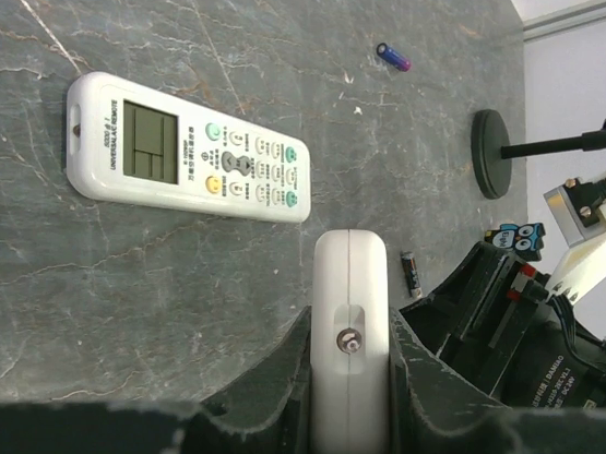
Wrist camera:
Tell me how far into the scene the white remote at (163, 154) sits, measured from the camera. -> approximately 20.1 centimetres
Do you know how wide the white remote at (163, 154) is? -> approximately 5.0 centimetres
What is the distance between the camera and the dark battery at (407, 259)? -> approximately 41.1 centimetres
